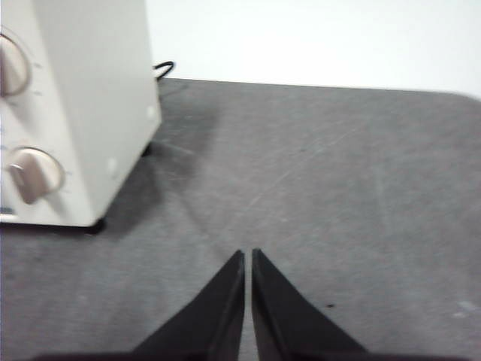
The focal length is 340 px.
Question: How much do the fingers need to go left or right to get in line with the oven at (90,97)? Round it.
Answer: Just about 11 cm to the left.

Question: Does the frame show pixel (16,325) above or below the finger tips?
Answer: In the frame, pixel (16,325) is below the finger tips.

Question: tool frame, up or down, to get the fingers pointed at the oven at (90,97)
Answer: Move up.

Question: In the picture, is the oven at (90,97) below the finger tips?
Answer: No.

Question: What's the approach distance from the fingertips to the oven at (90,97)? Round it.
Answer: Looks like 14 cm.

